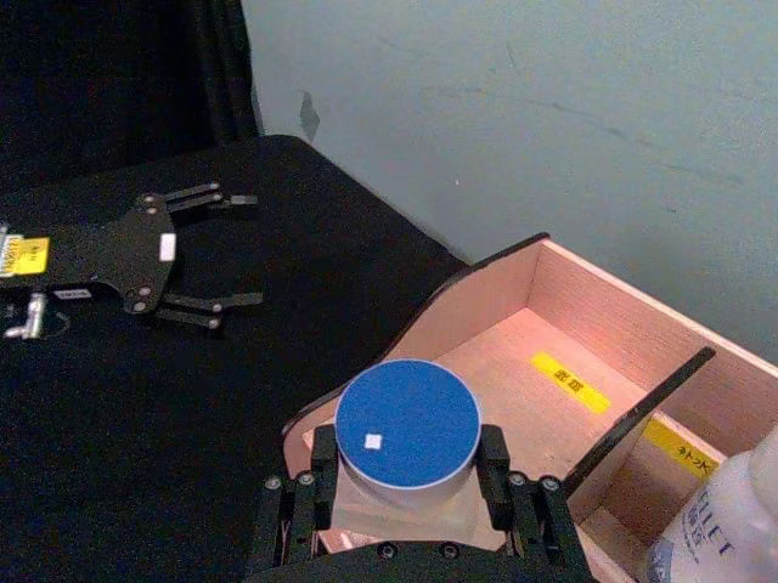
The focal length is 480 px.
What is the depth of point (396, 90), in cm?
51.2
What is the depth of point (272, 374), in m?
0.39
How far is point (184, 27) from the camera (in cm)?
78.1
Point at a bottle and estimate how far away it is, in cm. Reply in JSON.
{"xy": [722, 537], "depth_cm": 14.4}
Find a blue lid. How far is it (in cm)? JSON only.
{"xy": [406, 418], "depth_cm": 14.9}
